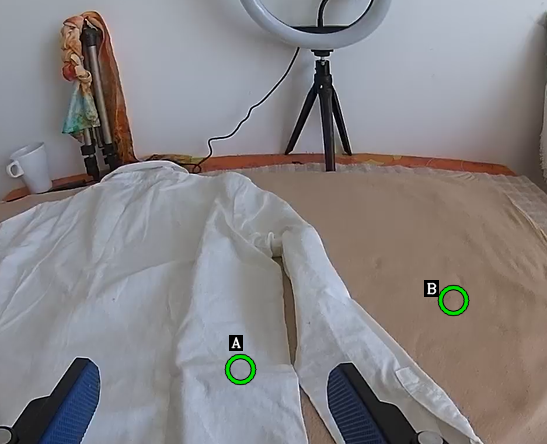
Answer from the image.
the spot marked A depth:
28.4 cm
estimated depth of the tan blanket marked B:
36.2 cm
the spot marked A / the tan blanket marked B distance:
24.8 cm
